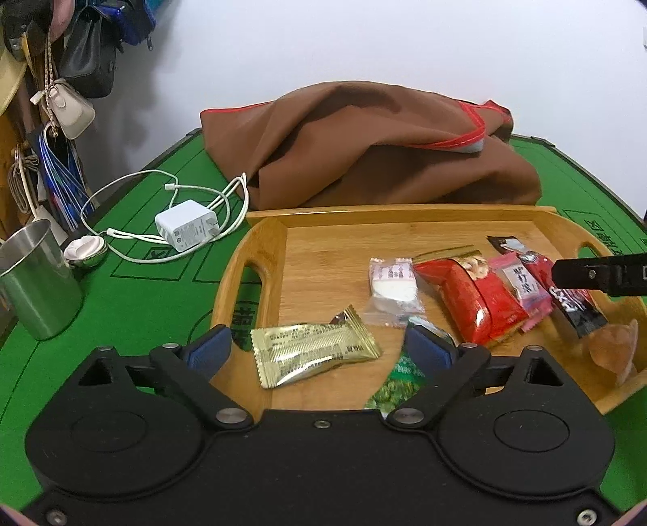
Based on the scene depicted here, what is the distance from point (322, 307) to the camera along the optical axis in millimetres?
225

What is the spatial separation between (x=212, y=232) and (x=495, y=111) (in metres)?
0.469

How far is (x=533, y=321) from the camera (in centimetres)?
18.5

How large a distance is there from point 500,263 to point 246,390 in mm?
209

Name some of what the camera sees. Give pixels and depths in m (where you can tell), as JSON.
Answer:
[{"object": "clear-wrapped white sweet", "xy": [392, 289]}, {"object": "green table", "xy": [134, 291], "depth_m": 0.257}, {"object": "red bag", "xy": [477, 300], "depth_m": 0.180}, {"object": "wooden tray", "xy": [259, 243], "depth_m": 0.256}, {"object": "long red-and-black stick", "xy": [574, 308], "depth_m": 0.179}, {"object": "green packet", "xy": [398, 387], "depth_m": 0.149}]

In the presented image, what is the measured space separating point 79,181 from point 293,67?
1.918ft

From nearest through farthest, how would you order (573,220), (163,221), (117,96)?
(163,221) → (573,220) → (117,96)

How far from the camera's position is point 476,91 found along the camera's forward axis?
0.624 metres

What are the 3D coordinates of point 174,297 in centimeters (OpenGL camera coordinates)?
(-13.5, -3.9, -25.1)

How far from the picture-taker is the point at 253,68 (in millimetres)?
639

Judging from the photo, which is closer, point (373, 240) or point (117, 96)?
point (373, 240)

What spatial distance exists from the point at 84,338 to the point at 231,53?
711mm

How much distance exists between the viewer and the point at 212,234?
12.50 inches

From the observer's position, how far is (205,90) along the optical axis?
672mm

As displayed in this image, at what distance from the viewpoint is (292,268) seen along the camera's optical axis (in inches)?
10.26

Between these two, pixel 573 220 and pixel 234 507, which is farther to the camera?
pixel 573 220

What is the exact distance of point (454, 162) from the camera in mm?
289

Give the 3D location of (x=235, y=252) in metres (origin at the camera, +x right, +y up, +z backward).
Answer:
(-0.068, 0.002, -0.228)
